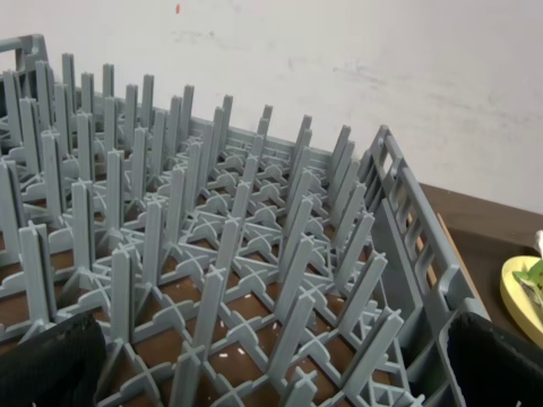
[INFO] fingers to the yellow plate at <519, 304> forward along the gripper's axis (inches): 8.9
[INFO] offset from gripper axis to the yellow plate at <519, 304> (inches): right: 10.3, down: 7.5
